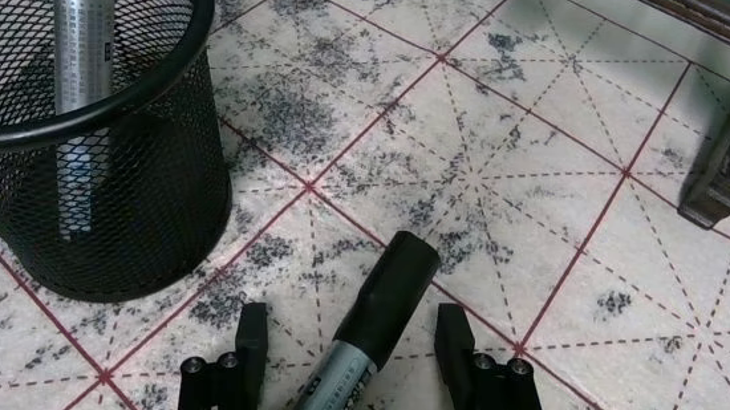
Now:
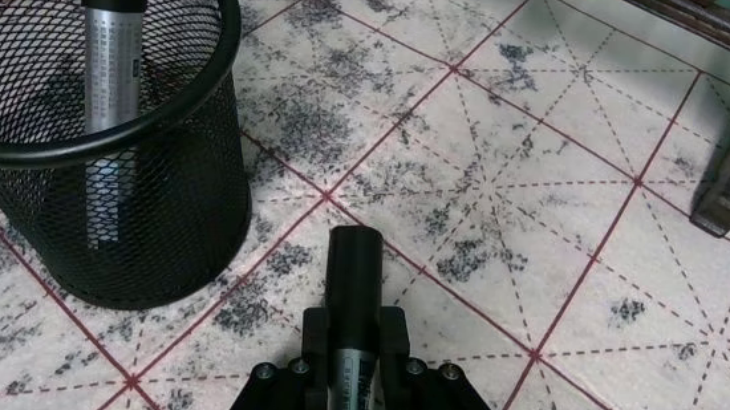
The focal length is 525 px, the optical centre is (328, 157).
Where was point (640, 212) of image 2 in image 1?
[628, 204]
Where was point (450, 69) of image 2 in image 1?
[437, 58]
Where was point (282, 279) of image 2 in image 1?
[261, 271]
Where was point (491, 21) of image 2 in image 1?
[480, 10]
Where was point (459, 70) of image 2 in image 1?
[447, 60]
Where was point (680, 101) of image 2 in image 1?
[669, 92]
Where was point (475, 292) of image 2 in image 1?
[460, 285]
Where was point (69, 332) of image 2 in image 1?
[41, 325]
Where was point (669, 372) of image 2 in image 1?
[655, 365]
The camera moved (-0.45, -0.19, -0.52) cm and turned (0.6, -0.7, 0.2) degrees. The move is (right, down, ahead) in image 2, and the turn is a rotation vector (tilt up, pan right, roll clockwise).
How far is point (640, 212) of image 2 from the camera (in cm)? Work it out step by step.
Match in image 1: (628, 204)
Lens distortion: small
Without the rotation = (628, 204) rotated by (-0.6, 0.7, -0.2) degrees = (637, 209)
Disparity in x = 637 - 640 = -3 px, too small to triangulate
Depth: about 22.6 cm
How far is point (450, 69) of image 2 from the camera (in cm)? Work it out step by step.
Match in image 1: (437, 58)
Lens distortion: small
Without the rotation = (437, 58) rotated by (-0.6, 0.7, -0.2) degrees = (443, 63)
Disparity in x = 443 - 450 = -7 px, too small to triangulate
Depth: about 27.3 cm
